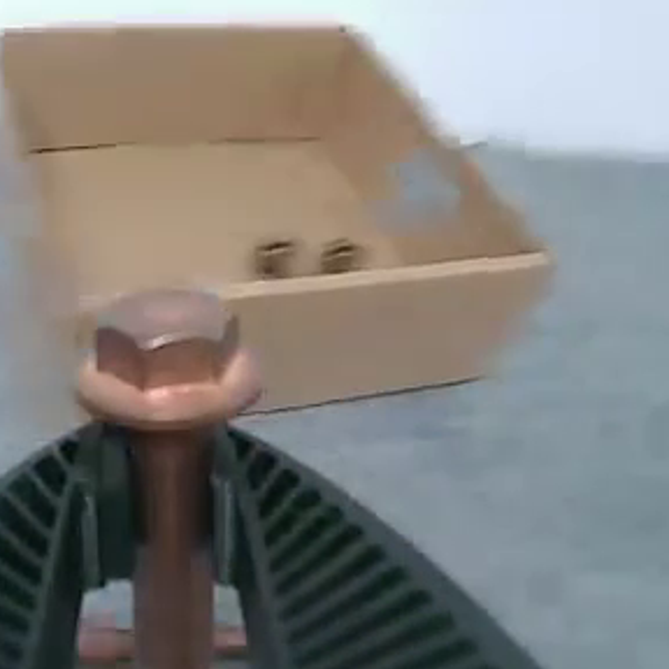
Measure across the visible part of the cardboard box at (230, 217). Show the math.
Actual size ≈ 20.4 cm
Endpoints: (20, 221), (512, 213)
Size in the image = √((512 - 20)² + (221 - 213)²) = 492 px
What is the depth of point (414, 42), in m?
0.552
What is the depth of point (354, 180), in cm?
54.6
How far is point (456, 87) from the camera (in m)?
0.577
